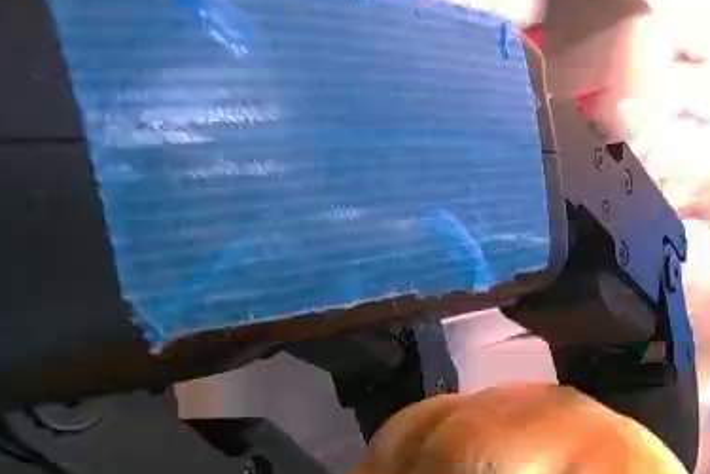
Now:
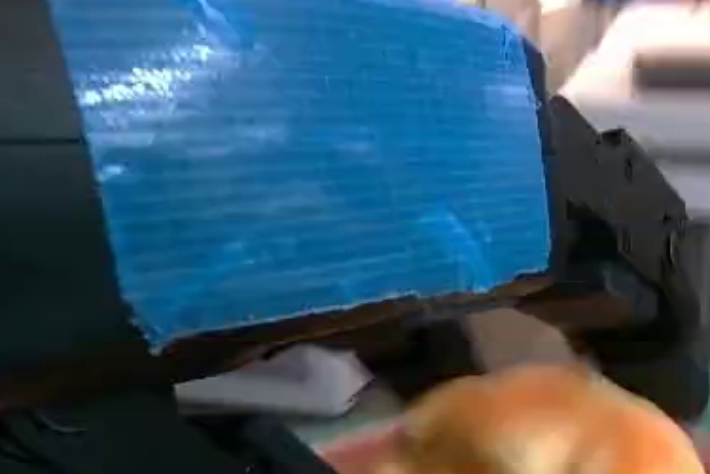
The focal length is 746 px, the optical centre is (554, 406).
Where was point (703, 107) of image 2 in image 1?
out of view
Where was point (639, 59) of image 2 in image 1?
out of view
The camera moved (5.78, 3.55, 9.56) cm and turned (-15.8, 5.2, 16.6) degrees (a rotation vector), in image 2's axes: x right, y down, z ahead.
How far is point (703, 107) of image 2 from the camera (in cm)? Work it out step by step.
Match in image 1: out of view, so can't triangulate
Estimated depth: about 90.3 cm
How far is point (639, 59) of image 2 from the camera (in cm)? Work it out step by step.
Match in image 1: out of view, so can't triangulate
Estimated depth: about 107.0 cm
